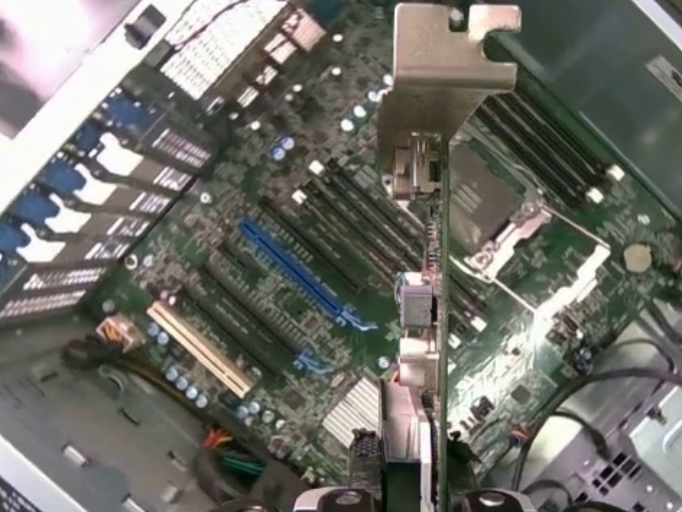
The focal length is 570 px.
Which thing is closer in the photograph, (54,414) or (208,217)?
(54,414)

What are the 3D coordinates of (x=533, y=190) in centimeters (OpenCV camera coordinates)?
(13.1, -4.4, 37.9)

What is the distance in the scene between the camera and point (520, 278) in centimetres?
38.1

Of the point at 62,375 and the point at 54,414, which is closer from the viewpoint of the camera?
the point at 54,414

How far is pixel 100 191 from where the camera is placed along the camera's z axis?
0.984 feet

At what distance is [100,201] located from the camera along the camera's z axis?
12.12 inches

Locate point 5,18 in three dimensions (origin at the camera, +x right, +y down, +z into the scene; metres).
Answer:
(-0.231, -0.164, 0.414)

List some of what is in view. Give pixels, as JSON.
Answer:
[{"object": "motherboard", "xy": [528, 311]}, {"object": "gpu", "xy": [419, 360]}]

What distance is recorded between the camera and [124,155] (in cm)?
29.2

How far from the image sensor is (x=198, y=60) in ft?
1.050

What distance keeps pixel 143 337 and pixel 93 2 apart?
0.770 ft

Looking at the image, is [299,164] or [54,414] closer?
[54,414]

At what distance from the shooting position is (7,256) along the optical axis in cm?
29.0

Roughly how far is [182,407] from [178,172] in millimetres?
158

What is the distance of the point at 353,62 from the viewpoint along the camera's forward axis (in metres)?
0.388

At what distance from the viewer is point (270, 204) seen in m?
0.389

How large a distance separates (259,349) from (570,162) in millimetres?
246

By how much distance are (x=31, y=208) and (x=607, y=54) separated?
298mm
